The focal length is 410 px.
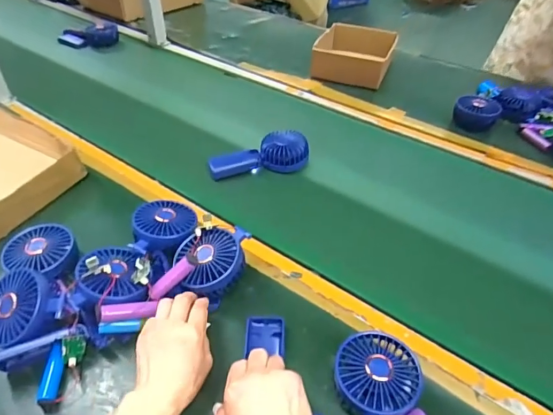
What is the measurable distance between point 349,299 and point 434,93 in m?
0.660

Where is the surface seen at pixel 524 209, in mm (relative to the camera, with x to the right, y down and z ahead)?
(438, 4, 730)

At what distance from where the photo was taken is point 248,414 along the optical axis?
1.178 ft

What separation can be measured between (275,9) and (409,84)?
50.40 inches

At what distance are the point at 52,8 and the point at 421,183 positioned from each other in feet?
4.865

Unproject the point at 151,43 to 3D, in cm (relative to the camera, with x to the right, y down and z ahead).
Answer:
(-36.8, -48.5, 121.6)

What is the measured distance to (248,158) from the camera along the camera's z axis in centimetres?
73.4

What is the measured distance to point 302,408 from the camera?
14.30 inches

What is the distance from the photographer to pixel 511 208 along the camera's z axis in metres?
0.748

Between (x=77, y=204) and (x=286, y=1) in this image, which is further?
(x=286, y=1)

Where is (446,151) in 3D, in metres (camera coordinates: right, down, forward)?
(0.333, -0.110, 0.808)

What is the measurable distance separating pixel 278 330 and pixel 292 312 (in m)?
0.049

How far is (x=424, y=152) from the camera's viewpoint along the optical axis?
83.2cm

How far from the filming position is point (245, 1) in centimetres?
214.3

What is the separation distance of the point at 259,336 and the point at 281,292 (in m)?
0.087

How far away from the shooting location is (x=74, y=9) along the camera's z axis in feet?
4.879

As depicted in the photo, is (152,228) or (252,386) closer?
(252,386)

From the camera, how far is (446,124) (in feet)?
3.000

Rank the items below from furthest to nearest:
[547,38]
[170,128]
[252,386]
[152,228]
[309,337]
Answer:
1. [547,38]
2. [170,128]
3. [152,228]
4. [309,337]
5. [252,386]

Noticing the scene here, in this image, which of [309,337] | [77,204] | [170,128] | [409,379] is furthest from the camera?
[170,128]

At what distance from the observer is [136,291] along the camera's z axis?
488mm

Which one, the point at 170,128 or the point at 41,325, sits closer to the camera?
the point at 41,325

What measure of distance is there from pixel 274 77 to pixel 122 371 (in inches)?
31.66
